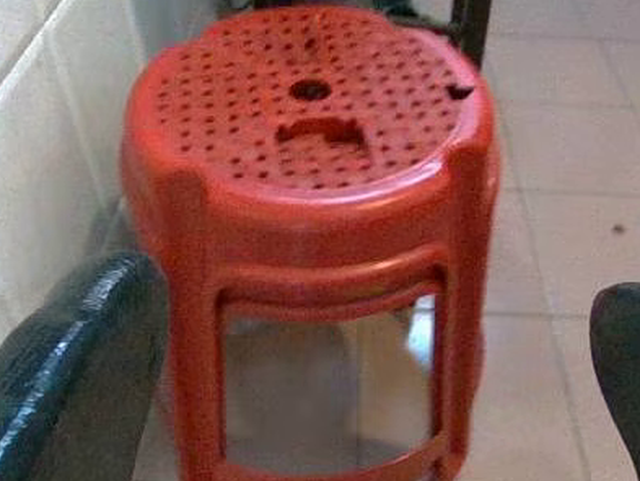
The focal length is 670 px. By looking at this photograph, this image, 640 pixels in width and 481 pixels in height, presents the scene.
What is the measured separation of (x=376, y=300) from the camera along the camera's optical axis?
0.475 metres

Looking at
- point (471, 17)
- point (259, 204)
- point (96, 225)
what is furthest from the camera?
point (471, 17)

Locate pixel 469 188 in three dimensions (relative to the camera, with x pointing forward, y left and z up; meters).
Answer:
(0.484, -0.111, 0.038)

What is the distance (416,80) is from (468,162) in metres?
0.094

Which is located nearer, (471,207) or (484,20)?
(471,207)

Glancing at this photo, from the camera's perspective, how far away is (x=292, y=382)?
2.806 ft

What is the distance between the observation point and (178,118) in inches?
19.14

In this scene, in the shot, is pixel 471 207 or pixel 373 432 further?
pixel 373 432

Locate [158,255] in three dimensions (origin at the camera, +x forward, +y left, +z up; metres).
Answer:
(0.486, 0.118, -0.011)

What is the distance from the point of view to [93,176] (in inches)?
24.56

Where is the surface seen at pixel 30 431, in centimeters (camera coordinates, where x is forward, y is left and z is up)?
(6.1, 2.7, -1.8)

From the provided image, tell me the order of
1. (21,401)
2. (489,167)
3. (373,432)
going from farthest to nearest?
(373,432)
(489,167)
(21,401)

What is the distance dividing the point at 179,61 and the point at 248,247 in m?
0.188

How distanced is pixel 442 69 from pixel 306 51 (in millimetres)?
113

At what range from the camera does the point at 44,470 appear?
62 mm

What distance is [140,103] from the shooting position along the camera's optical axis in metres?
0.496

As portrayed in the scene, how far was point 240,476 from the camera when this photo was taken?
654 millimetres

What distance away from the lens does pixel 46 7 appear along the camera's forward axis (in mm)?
521

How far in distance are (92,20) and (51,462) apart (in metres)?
0.608

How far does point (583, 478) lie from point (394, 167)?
0.526 metres

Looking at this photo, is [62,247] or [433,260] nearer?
[433,260]

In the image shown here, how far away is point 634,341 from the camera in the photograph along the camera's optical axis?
8.9 centimetres

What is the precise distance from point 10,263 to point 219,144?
0.583ft
